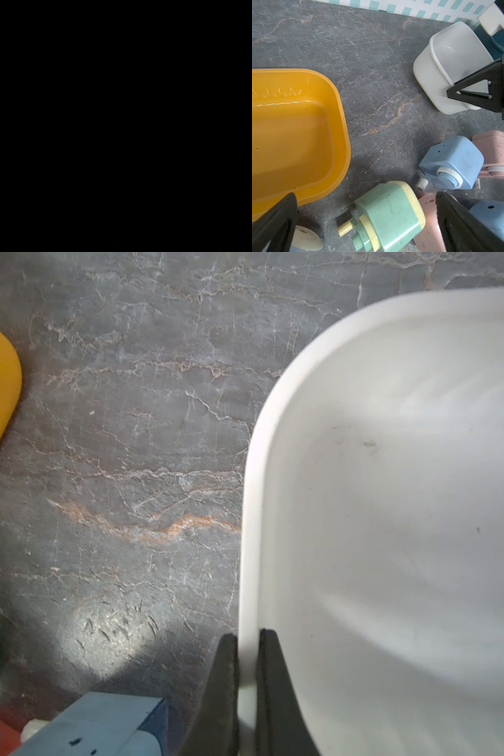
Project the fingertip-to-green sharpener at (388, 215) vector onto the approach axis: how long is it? ~32 millimeters.
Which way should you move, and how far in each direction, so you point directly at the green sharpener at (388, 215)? Right 26 millimeters / down 68 millimeters.
